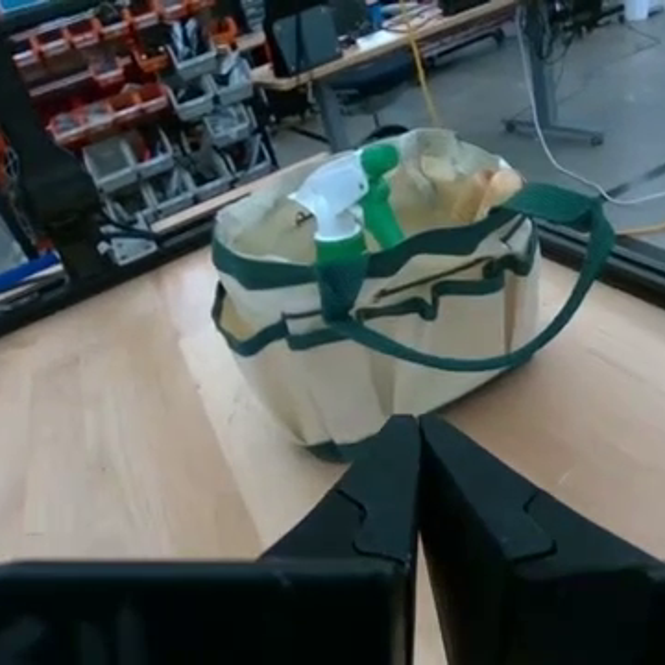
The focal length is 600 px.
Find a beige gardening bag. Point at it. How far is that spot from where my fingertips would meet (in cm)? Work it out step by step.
Where the fingertips would meet: pixel (411, 439), depth ≈ 10.9 cm
Beige gardening bag: pixel (364, 338), depth ≈ 27.5 cm
Forward = object depth - fingertip depth = 27.5 - 10.9 = 16.6 cm
Right of the fingertips ≈ -0.5 cm
Down from the fingertips ≈ -1.8 cm
Distance = √(forward² + right² + down²) = √(16.6² + (-0.5)² + (-1.8)²) = 16.7 cm
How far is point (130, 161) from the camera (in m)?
2.17
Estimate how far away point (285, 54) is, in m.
2.18
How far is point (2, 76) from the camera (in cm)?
58.6
